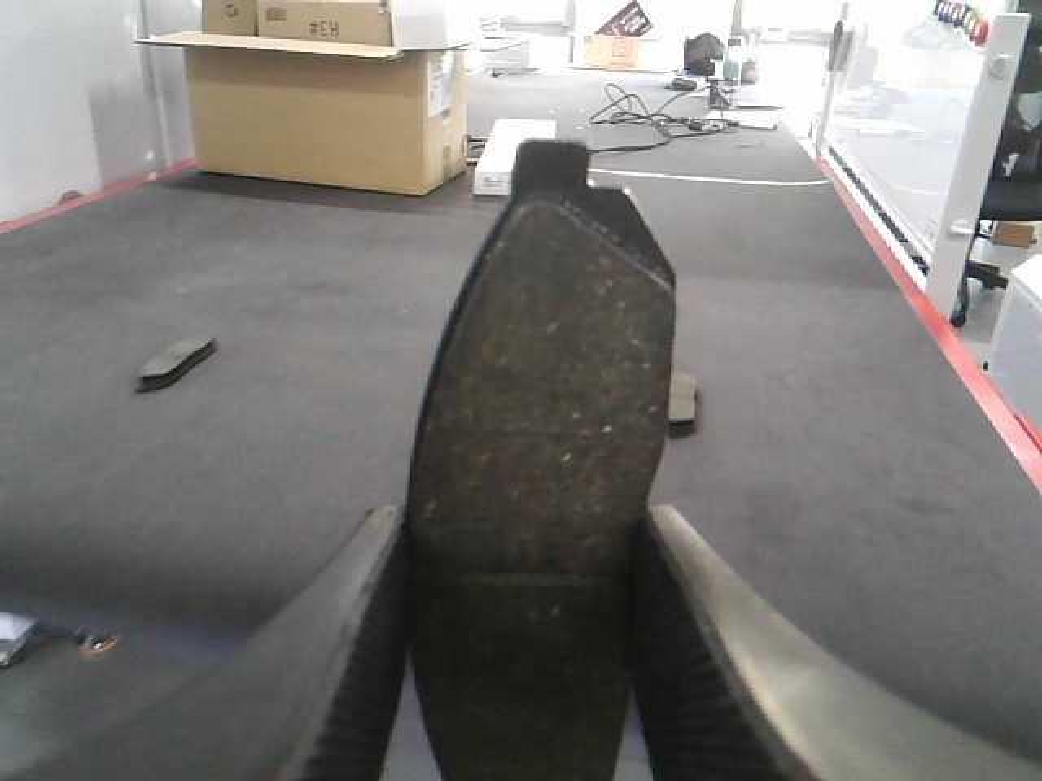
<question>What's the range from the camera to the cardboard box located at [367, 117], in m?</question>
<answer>1.423 meters or so.</answer>
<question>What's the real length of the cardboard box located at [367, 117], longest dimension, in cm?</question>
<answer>close to 50.4 centimeters</answer>
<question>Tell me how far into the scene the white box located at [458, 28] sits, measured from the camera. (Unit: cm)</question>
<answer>It's about 135.0 centimeters away.</answer>
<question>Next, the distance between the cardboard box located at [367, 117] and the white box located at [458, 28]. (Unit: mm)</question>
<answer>The distance is about 221 millimeters.</answer>
